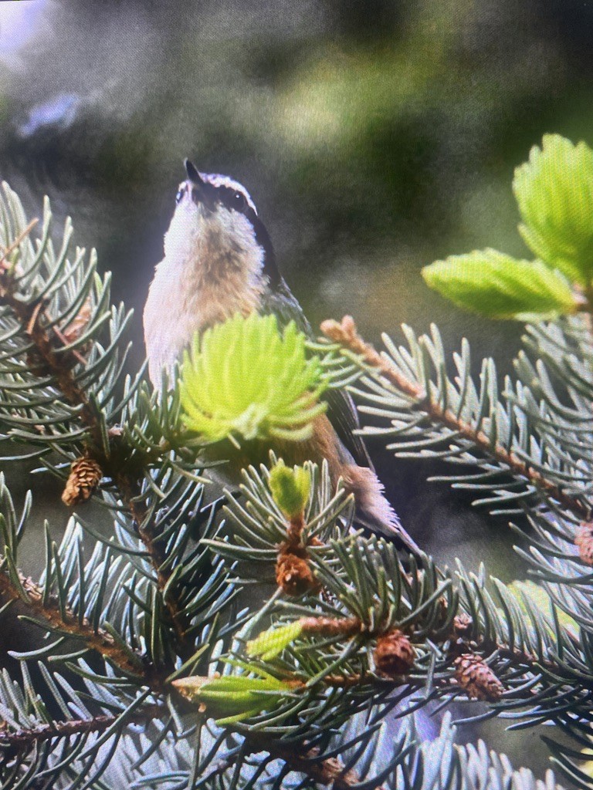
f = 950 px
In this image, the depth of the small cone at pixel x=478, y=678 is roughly 20.6 centimeters.
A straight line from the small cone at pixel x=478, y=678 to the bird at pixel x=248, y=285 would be 11.3 centimeters long.
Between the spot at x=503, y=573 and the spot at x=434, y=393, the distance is 5.9 centimeters.
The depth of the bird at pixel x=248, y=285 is 25.0 centimeters.
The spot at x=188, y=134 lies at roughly 24.4 centimeters from the camera.
